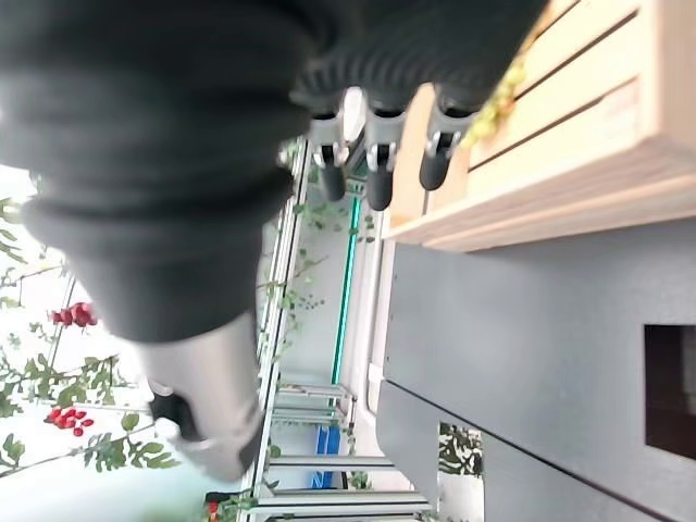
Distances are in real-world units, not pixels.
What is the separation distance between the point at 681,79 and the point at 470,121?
0.094 meters

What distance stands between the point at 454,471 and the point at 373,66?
414mm

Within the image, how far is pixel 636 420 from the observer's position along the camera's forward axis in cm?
20.8

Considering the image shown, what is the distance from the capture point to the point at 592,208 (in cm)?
20.5

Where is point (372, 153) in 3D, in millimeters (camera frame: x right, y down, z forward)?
(18, -56, 155)

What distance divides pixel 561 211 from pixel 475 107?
15.3cm

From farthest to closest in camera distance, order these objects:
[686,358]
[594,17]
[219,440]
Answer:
[594,17] → [686,358] → [219,440]

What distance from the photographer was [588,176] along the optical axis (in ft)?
0.533

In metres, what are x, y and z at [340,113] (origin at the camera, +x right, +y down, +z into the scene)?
(0.004, -0.064, 0.135)

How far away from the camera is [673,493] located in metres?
0.183

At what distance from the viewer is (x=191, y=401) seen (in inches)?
3.26

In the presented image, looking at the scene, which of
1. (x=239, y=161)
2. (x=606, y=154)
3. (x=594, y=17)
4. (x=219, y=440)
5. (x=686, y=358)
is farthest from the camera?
(x=594, y=17)

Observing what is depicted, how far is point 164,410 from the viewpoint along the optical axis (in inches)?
3.23

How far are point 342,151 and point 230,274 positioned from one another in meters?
0.111

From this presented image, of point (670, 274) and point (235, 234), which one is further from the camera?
point (670, 274)

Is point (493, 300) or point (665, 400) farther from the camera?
point (493, 300)

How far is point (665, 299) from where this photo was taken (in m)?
0.205

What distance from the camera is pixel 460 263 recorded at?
1.350ft

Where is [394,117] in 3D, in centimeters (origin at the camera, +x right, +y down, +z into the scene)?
(2.4, -6.1, 13.1)

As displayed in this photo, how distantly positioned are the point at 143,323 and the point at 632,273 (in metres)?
0.283

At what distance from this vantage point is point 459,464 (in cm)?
36.8

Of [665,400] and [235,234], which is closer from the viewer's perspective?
[235,234]

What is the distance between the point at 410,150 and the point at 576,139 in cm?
16.3
